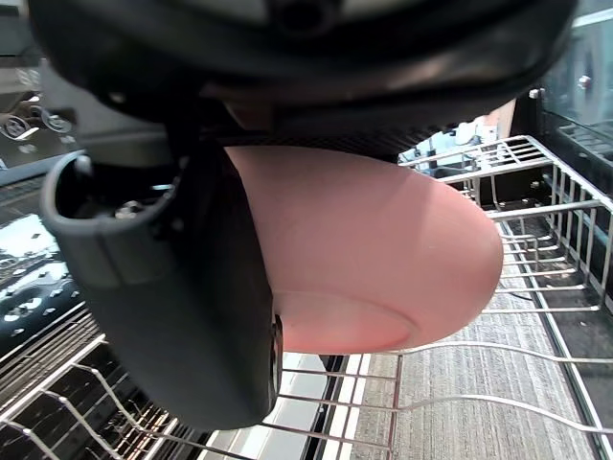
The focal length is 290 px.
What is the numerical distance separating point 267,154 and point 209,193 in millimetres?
25

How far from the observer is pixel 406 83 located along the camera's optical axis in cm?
4.7

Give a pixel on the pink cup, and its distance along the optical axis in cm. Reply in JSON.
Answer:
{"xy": [383, 268], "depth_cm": 8.5}

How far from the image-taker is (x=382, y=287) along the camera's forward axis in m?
0.09

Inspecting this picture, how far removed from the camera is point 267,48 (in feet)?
0.13

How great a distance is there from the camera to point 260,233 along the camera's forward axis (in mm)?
77

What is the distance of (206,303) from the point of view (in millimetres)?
52

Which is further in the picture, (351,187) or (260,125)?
(351,187)

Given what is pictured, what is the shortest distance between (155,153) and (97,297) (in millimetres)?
26

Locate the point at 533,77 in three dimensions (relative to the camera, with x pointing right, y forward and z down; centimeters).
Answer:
(3.8, 4.8, -2.6)

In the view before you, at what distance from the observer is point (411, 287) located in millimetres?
91

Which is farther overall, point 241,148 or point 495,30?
point 241,148

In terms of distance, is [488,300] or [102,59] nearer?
[102,59]

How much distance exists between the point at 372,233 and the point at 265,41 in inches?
2.16

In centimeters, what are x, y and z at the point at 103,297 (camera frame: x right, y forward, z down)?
(-3.4, 4.8, 1.1)

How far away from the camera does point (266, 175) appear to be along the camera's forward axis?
0.07 m

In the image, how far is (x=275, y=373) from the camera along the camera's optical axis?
8.2 cm
